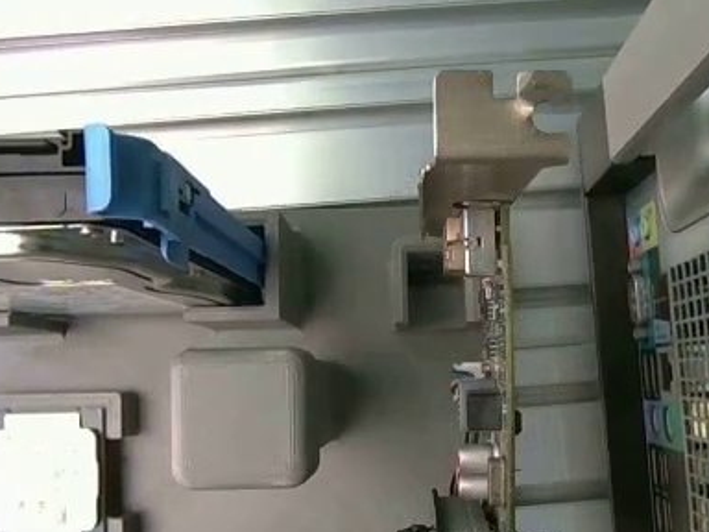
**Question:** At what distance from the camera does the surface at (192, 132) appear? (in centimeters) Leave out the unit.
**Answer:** 31.5

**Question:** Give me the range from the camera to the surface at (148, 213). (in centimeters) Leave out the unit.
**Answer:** 14.9

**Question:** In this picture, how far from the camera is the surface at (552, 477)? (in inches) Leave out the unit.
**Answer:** 10.9

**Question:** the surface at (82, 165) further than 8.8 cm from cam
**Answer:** Yes

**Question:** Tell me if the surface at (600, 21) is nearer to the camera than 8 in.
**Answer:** No

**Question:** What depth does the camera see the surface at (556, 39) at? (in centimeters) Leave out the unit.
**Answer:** 30.3

